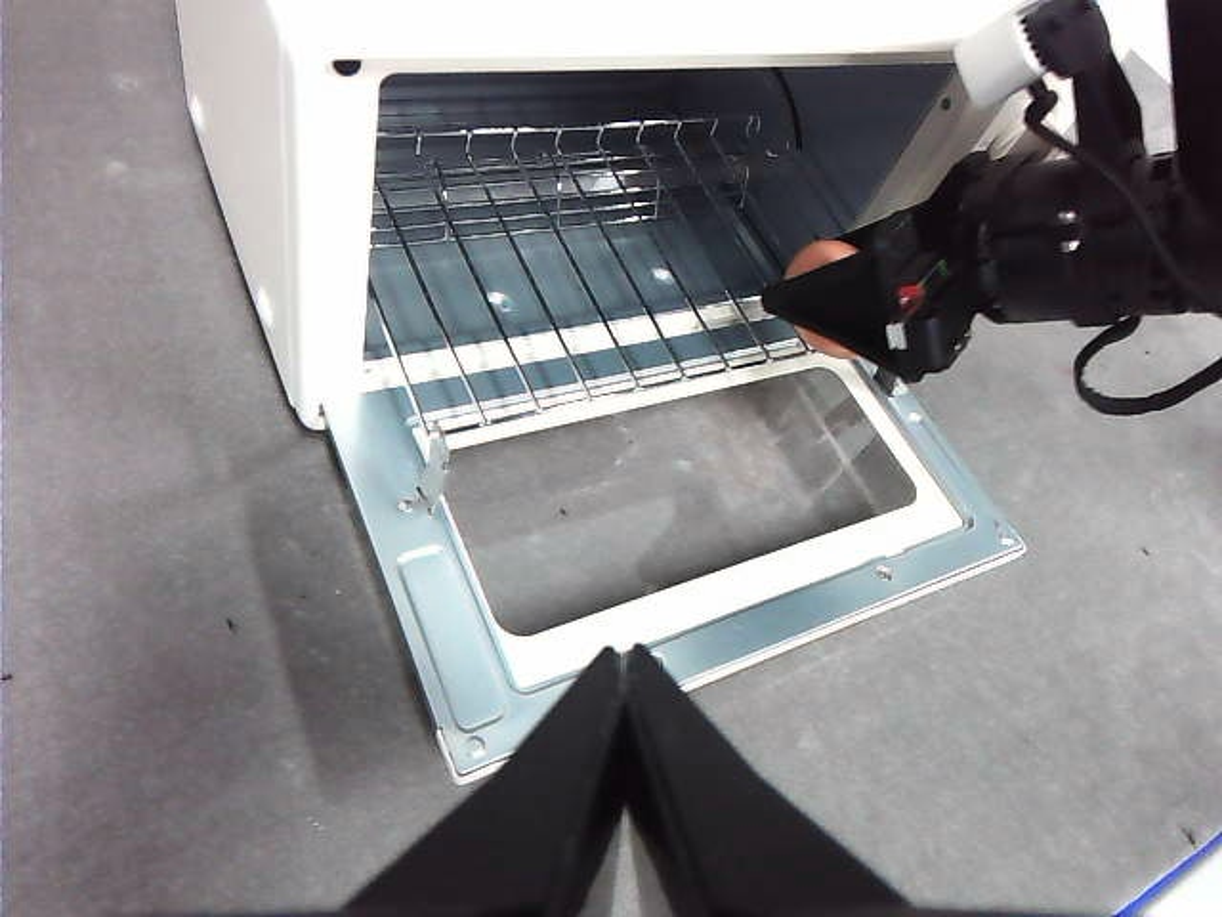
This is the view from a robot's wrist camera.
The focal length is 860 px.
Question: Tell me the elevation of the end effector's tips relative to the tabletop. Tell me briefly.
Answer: To bring its tips level with the tabletop, the hand must descend 0.231 m.

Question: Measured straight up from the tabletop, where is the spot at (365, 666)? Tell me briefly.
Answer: The spot at (365, 666) is 0.000 m above the tabletop.

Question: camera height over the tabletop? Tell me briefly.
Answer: The lens's height over the tabletop is 0.344 m.

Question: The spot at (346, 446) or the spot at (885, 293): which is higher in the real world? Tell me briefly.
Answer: The one that's higher is the spot at (885, 293).

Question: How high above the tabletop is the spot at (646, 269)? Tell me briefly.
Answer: Relative to the tabletop, the height of the spot at (646, 269) is 0.024 m.

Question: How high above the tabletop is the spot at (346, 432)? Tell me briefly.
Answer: The spot at (346, 432) is 0.038 m above the tabletop.

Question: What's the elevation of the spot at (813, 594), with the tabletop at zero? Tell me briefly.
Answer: Relative to the tabletop, the height of the spot at (813, 594) is 0.041 m.

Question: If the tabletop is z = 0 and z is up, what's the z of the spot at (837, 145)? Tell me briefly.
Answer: Relative to the tabletop, the height of the spot at (837, 145) is 0.114 m.

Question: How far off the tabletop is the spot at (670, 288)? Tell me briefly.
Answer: Measured up from the tabletop, the spot at (670, 288) is at 0.024 m.

